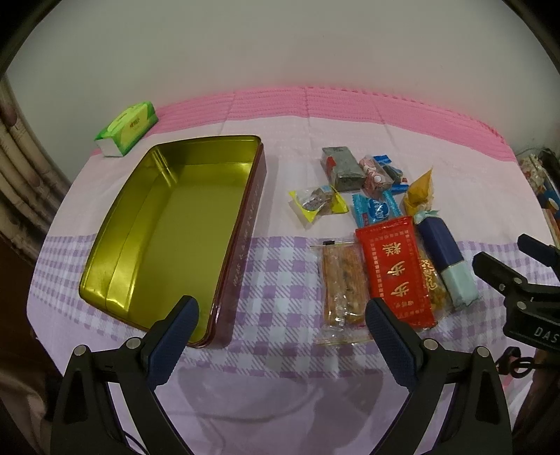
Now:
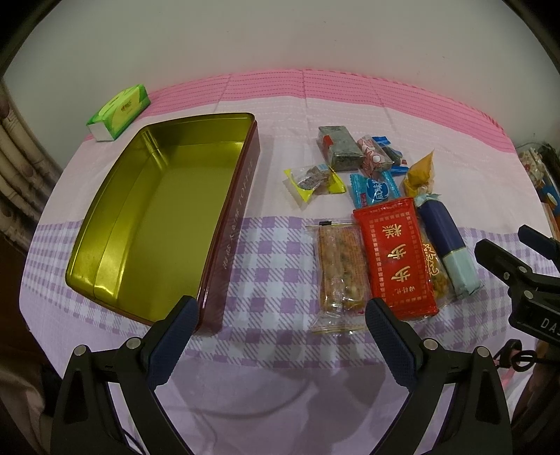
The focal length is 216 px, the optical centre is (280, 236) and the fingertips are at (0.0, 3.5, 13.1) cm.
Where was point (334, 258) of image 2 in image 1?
[337, 275]
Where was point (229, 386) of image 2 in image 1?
[237, 395]
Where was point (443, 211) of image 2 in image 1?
[442, 226]
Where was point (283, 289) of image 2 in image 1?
[289, 305]
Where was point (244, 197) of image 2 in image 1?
[252, 217]
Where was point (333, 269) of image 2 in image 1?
[335, 286]
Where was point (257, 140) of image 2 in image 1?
[263, 162]
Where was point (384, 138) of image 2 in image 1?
[384, 157]
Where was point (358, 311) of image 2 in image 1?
[360, 325]
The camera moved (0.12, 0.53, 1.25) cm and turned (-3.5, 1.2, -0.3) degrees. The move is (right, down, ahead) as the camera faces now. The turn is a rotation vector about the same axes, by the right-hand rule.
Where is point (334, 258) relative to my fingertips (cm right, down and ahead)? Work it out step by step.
In image 1: (337, 275)
Lens distortion: small
Without the rotation = (337, 275) rotated by (3.5, -1.2, 0.3) degrees = (332, 262)
Parallax in y = 262 - 258 = 4 px, too small to triangulate
Estimated depth ≈ 17.0 cm
Right of the camera ≈ 4.4 cm
Down from the camera ≈ 1.8 cm
Offset = (right, down, depth) - fingertips = (4.4, 1.8, 17.0) - (0.0, 3.5, 13.1) = (4.4, -1.7, 3.9) cm
Would closing now pinch that exact spot? no
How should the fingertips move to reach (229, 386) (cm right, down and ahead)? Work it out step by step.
In image 1: (237, 395)
Lens distortion: too large to triangulate
Estimated depth ≈ 14.0 cm
Right of the camera ≈ -4.2 cm
Down from the camera ≈ 12.1 cm
Offset = (right, down, depth) - fingertips = (-4.2, 12.1, 14.0) - (0.0, 3.5, 13.1) = (-4.2, 8.6, 0.9) cm
Would closing now pinch that exact spot? no
